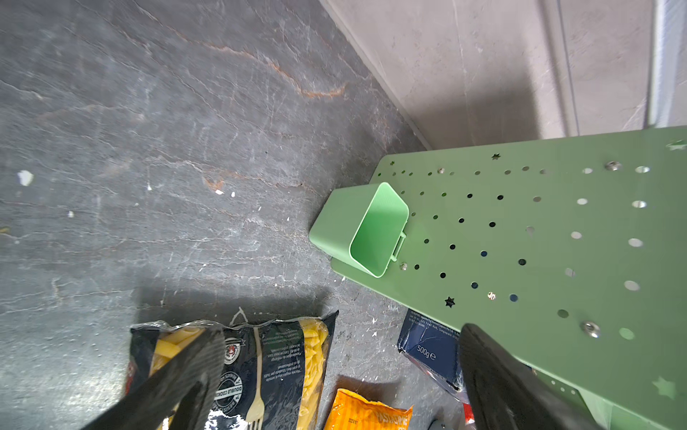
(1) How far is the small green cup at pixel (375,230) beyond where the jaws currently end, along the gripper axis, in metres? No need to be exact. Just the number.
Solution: 0.21
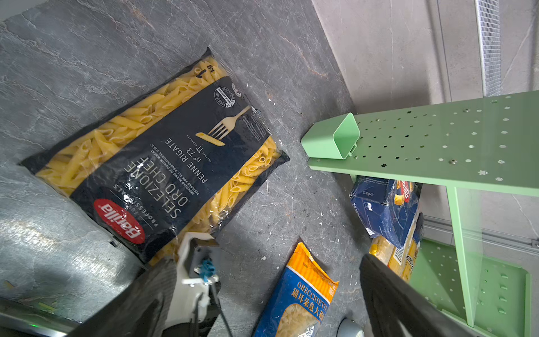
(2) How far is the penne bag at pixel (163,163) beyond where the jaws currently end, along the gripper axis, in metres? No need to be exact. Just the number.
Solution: 0.14
